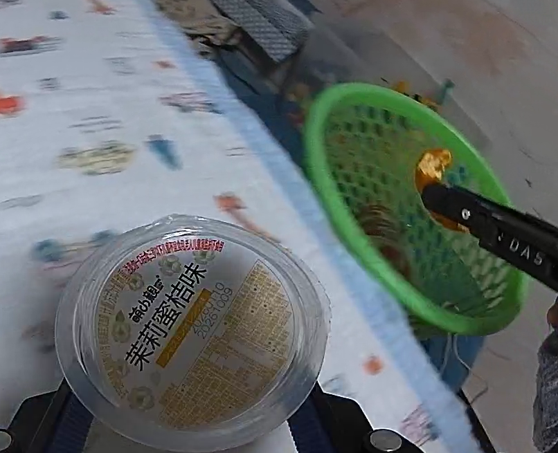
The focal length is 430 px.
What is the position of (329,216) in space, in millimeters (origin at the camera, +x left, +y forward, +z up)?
(-36, 305, 7)

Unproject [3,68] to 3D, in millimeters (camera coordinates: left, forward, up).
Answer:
(189, 243, 119)

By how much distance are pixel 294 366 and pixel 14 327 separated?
0.131 m

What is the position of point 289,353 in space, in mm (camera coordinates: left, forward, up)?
(-3, 100, -30)

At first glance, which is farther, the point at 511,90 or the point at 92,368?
the point at 511,90

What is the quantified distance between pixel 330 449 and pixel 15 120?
0.823 ft

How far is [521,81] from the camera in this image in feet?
2.728

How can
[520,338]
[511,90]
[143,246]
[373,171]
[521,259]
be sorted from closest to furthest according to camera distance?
1. [143,246]
2. [521,259]
3. [373,171]
4. [511,90]
5. [520,338]

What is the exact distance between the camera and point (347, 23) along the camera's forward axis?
951 mm

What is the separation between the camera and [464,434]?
0.258m

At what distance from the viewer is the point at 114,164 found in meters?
0.241

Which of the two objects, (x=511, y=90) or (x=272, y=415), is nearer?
(x=272, y=415)

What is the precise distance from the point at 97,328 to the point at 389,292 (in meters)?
0.230

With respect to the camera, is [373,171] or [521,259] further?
[373,171]

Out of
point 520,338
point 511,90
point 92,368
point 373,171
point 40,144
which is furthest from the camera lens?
point 520,338

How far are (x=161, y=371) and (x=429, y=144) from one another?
1.481 ft

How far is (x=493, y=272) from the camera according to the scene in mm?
414

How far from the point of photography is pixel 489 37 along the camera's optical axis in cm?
84.9

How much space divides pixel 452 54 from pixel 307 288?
1019 mm

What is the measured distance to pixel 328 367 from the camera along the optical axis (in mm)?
234

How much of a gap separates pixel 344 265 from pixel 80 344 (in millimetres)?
219

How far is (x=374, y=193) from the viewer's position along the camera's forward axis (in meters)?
0.538

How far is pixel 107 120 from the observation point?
0.857ft
